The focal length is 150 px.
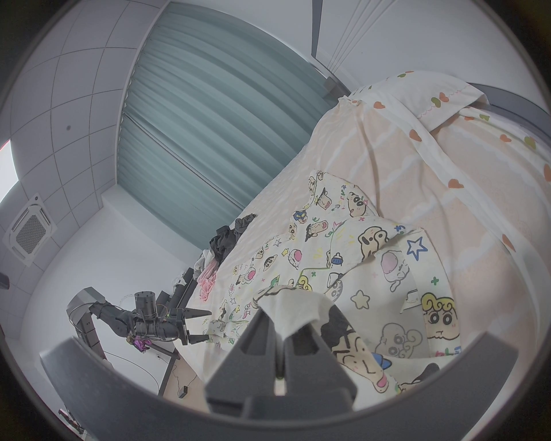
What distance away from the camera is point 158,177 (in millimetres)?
1835

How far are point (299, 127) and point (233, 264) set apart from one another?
1.341 meters

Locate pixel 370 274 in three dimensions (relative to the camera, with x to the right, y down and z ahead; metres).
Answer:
(0.112, 0.062, 0.150)

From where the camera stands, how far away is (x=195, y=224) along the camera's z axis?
7.717 ft

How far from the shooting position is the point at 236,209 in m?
2.012

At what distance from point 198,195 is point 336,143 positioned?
6.826 ft

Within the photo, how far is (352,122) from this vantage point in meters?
0.262

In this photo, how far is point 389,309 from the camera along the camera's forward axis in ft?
0.357

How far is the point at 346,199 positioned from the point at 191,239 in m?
3.004

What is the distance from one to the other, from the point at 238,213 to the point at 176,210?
46.31 inches

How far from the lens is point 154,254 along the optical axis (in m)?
2.204

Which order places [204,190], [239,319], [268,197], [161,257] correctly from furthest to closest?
[161,257], [204,190], [268,197], [239,319]

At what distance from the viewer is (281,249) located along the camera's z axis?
1.304 feet

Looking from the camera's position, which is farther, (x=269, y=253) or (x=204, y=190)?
(x=204, y=190)

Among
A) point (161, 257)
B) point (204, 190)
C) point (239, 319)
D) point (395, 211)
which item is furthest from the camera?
point (161, 257)

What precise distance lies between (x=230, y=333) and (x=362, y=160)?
0.476 meters

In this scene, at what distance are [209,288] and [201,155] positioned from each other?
1518mm

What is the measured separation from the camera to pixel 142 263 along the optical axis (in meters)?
2.016

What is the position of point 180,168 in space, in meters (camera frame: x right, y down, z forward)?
(-1.263, -0.699, 1.716)

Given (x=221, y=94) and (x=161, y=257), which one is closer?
(x=221, y=94)

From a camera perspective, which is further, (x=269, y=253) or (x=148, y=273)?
(x=148, y=273)

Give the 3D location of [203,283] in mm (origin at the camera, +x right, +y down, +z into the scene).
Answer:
(-454, 396, 836)

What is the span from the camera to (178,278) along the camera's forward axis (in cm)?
230.9
